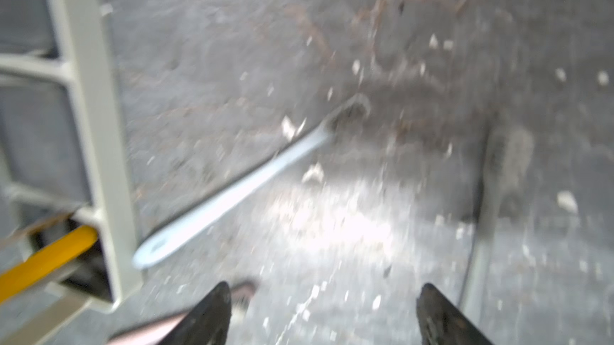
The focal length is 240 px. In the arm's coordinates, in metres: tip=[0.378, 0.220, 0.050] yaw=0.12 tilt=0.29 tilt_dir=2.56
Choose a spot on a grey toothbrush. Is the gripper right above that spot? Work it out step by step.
Grey toothbrush: pixel (510, 139)
Where the gripper would land: (345, 237)
Gap right in the image ~ 0.068 m
Gap up in the image ~ 0.054 m
Image right, in the arm's axes = (cos(yaw), sin(yaw)) = (cos(0.12), sin(0.12)) = (0.993, 0.120)
Image up, in the arm's axes = (-sin(yaw), cos(yaw)) = (-0.120, 0.993)
Move = gap right * image right + gap up * image up = 0.068 * (0.993, 0.120) + 0.054 * (-0.120, 0.993) = (0.061, 0.062) m
Goal = tip + move = (0.378, 0.220) + (0.061, 0.062) = (0.439, 0.282) m
Distance to move = sqrt(0.061**2 + 0.062**2) = 0.087 m
Lined up (within 0.02 m)? 0.087 >= 0.02, so no
